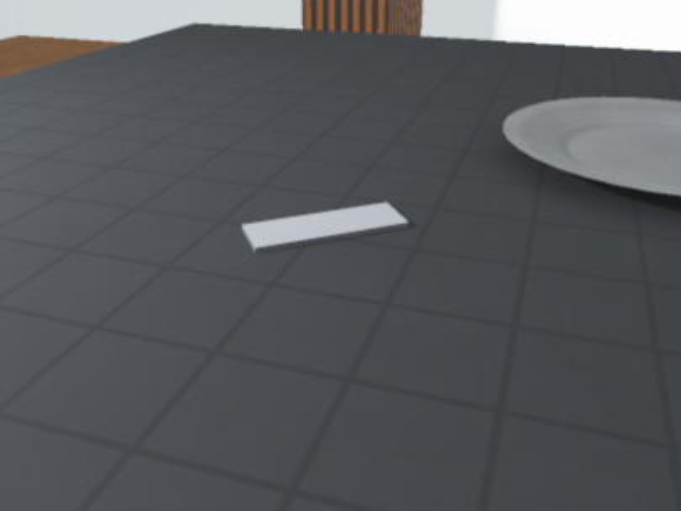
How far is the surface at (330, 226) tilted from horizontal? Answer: 1°
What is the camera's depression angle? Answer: 28°
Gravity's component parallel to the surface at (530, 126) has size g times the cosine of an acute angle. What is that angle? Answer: 77°
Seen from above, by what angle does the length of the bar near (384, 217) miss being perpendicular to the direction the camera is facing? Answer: 21°
